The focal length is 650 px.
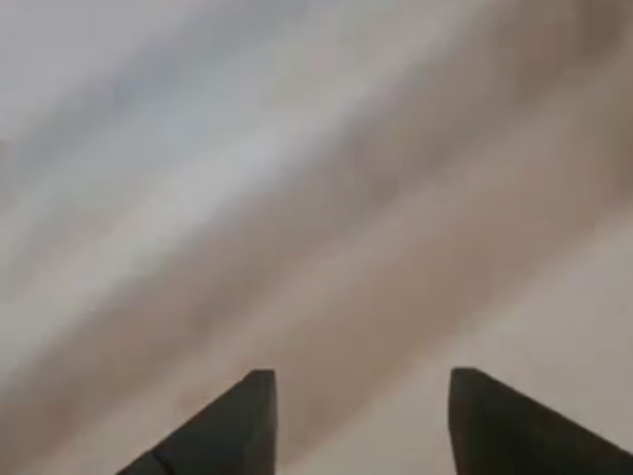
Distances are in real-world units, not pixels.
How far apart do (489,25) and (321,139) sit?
0.066 m

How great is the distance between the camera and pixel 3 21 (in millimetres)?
195

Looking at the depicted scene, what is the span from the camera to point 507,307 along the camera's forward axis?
0.205 metres

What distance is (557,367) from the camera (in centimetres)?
20.5

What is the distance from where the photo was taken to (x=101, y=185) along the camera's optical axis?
7.66 inches

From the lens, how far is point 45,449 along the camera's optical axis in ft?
0.613

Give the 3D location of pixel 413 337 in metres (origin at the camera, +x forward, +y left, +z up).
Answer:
(0.201, -0.030, -0.031)

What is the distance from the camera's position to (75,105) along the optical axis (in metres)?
0.195

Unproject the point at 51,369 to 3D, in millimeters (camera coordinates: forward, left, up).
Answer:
(189, 79, -39)

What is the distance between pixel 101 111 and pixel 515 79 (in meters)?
0.129

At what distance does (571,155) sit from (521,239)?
3.2 centimetres

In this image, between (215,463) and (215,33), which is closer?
(215,463)

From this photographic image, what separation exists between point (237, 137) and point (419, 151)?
57mm

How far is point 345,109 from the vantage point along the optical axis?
20.4cm

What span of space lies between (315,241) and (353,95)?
0.154ft

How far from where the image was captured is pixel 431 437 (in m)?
0.199

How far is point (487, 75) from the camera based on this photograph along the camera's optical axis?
21.0cm

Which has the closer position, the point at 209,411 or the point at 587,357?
the point at 209,411

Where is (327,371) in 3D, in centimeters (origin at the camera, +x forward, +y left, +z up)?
(19.7, -0.3, -4.1)

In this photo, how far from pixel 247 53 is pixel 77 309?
9.3 cm

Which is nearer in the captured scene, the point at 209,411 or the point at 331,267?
the point at 209,411
